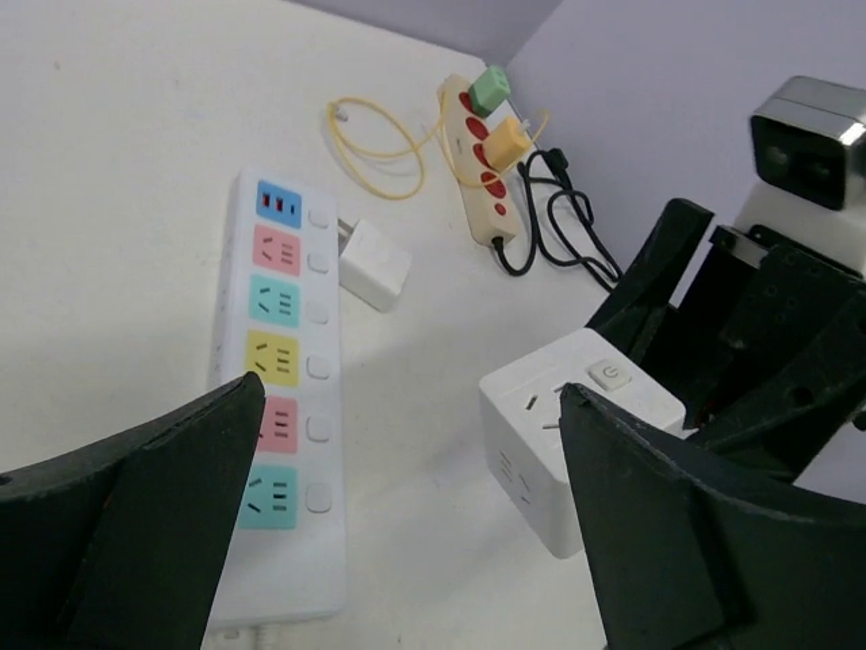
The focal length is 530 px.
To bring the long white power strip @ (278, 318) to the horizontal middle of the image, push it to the right.
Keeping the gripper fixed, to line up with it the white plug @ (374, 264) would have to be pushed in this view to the right.
